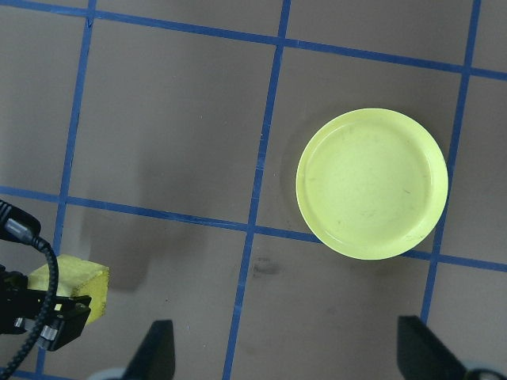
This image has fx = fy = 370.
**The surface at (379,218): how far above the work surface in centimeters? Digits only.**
0

